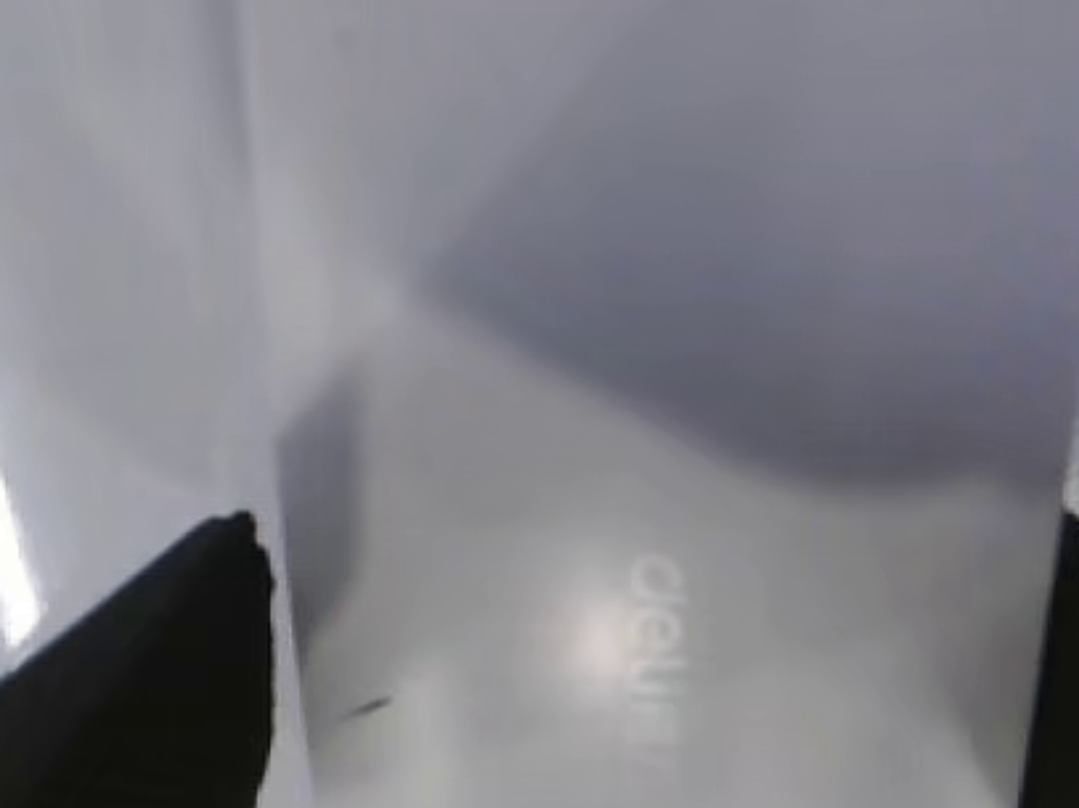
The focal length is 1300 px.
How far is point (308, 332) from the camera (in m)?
0.097
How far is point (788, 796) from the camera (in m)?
0.111
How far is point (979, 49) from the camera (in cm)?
8.6
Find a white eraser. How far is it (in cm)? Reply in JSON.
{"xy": [672, 393], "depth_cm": 9.7}
